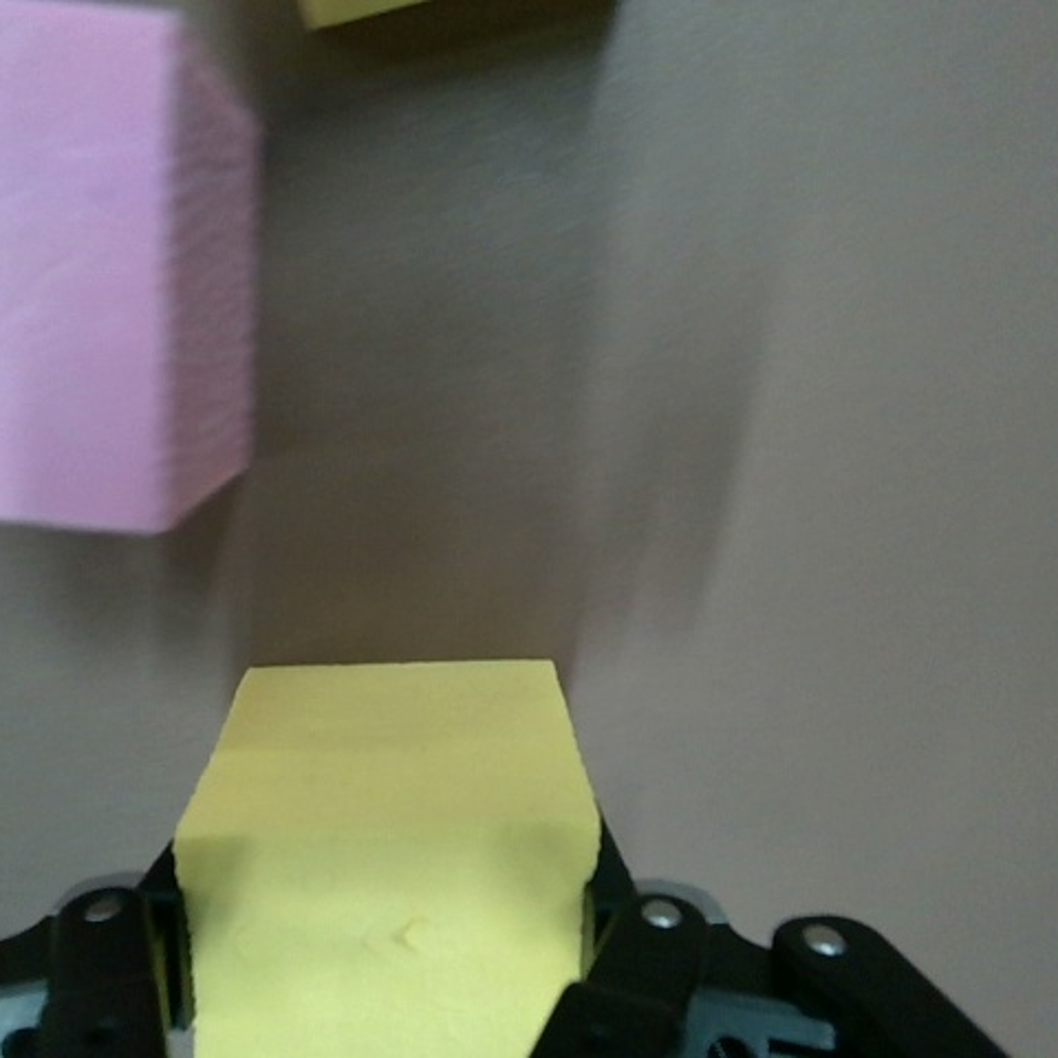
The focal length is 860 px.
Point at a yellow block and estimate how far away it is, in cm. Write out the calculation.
Position in the image: (386, 843)
Endpoints: (177, 859), (594, 859)
Span in the image = 594 - 177 = 417 px
Physical span ≈ 5.8 cm
Depth = focal length · physical span / span in the image = 860 · 5.8 / 417 = 12.0 cm
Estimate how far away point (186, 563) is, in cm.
16.8
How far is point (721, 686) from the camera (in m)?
0.18
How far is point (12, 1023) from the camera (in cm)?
10.3
